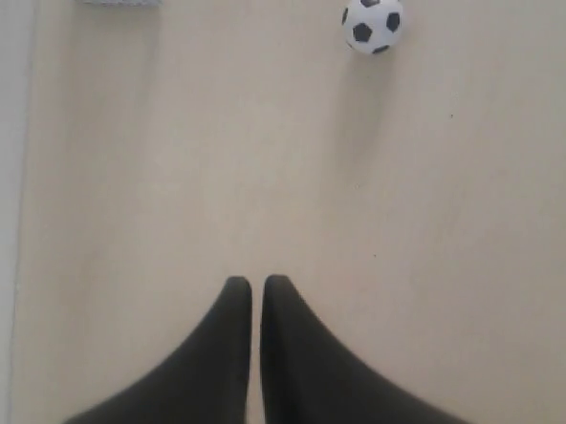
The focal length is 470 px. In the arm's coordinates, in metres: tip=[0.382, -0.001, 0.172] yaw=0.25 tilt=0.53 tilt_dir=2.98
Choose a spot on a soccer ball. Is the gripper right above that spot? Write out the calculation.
Soccer ball: at (372, 25)
Spot straight below the gripper: (410, 217)
Gap right in the image ≈ -0.022 m
Gap up in the image ≈ 0.110 m
Image right, in the arm's axes = (cos(yaw), sin(yaw)) = (cos(0.25), sin(0.25)) = (0.969, 0.247)
Image up, in the arm's axes = (-sin(yaw), cos(yaw)) = (-0.247, 0.969)
Move = gap right · image right + gap up · image up = -0.022 · (0.969, 0.247) + 0.110 · (-0.247, 0.969) = (-0.048, 0.101) m
New position = tip + move = (0.382, -0.001) + (-0.048, 0.101) = (0.334, 0.100) m
Distance to move = √((-0.048)² + 0.101²) = 0.112 m
Lined up (within 0.02 m)? 0.112 ≥ 0.02, so no
